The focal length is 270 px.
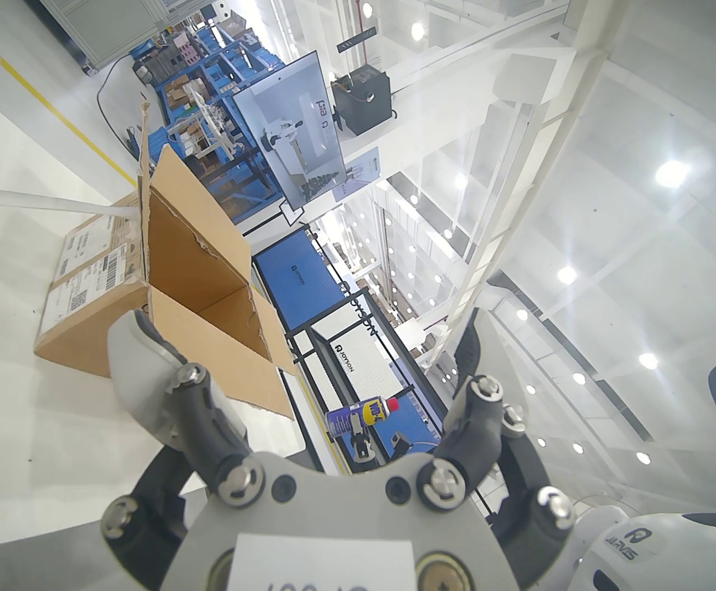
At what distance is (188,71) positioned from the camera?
4532 millimetres

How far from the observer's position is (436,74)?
2067 millimetres

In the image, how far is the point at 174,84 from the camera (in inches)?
175.84

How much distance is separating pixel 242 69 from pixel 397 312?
235.32 inches

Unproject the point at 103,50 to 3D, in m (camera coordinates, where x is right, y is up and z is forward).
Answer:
(-1.996, 2.094, 1.953)

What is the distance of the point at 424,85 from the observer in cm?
209.2

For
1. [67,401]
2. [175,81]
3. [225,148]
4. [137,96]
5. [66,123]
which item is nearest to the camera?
[67,401]

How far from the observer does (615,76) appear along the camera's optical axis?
1.65 meters

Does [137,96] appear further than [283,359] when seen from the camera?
Yes

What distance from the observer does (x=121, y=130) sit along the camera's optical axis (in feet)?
7.65

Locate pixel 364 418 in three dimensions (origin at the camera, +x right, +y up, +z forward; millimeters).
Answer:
(59, -306, 688)

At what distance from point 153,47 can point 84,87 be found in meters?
3.63

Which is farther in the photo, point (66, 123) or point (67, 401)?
point (66, 123)

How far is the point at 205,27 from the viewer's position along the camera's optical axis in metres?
4.97

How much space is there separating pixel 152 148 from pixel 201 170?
0.74 metres

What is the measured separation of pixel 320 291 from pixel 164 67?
4.95 m

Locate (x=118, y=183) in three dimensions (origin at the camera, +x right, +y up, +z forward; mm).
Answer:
(-1617, 845, 1836)

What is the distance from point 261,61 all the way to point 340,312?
4.67 metres

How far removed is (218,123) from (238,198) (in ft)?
2.47

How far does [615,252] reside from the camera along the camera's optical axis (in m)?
2.40

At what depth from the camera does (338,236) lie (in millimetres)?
6575

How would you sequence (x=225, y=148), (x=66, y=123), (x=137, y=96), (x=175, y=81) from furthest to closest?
(x=175, y=81) > (x=137, y=96) > (x=225, y=148) > (x=66, y=123)

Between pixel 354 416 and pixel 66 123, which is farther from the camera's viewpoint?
pixel 66 123
